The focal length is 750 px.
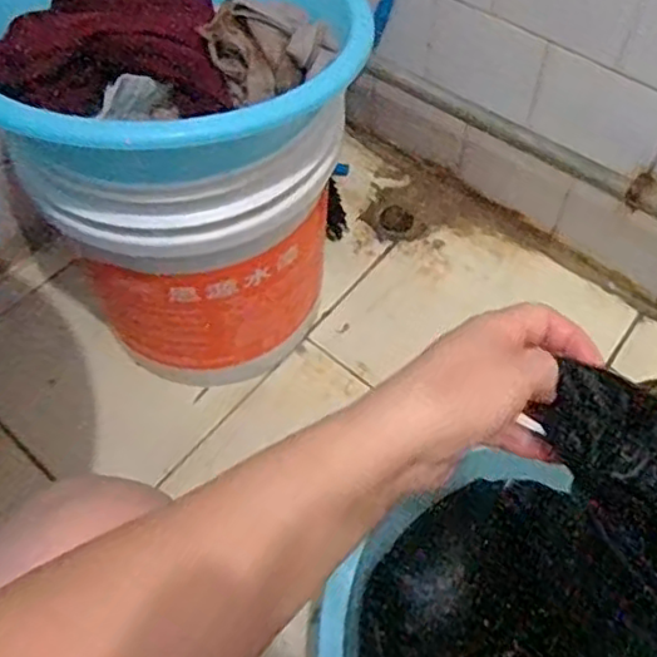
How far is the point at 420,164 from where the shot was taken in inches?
41.23

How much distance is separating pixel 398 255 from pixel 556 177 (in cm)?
22.9

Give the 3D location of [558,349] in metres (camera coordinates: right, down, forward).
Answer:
(0.119, 0.008, 0.390)

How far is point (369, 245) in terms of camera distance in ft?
3.259

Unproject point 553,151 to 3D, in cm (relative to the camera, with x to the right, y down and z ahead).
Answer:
(26.8, -21.4, 86.1)

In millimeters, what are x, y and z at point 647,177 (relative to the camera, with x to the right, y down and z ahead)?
(348, -167, 788)

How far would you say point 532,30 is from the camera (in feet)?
2.578

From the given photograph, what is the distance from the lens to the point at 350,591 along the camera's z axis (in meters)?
0.640

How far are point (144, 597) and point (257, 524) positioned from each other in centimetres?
4.9

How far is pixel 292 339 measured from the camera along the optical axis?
3.016ft

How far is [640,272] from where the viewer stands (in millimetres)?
924

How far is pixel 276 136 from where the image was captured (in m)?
0.575

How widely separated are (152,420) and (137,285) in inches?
9.16

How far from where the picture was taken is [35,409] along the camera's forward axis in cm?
90.8

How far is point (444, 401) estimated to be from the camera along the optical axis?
0.343 metres

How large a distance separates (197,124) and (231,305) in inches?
10.63

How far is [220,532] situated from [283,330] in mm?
542
